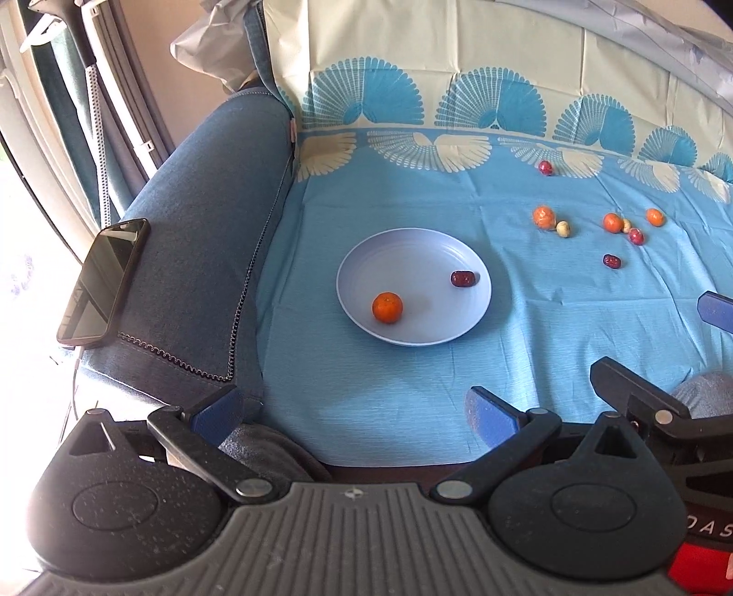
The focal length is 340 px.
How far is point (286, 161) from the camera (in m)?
0.62
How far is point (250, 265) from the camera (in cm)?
45.0
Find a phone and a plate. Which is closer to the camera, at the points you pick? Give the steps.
Phone: at (103, 282), depth ≈ 27.5 cm
Plate: at (367, 257), depth ≈ 47.2 cm
Depths: 27.5 < 47.2
Closer: phone
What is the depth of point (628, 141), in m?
0.61
